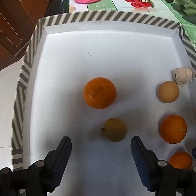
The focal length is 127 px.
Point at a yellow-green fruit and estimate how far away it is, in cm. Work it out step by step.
Position in the image: (114, 129)
Edge pixels: (103, 124), (125, 135)
Apparent size = √((125 − 103)² + (135 − 124)²) = 25 px
Physical size ≈ 2.6 cm
Distance from the camera = focal length × physical size ÷ apparent size = 127 × 2.6 ÷ 25 = 13.2 cm
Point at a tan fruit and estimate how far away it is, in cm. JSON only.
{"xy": [167, 91], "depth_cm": 12.7}
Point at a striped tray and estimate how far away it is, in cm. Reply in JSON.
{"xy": [106, 17], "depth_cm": 15.0}
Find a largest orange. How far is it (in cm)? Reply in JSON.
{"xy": [99, 92], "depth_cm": 11.8}
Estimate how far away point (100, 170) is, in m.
0.13
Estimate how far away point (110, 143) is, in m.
0.13
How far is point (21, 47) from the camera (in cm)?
102.2
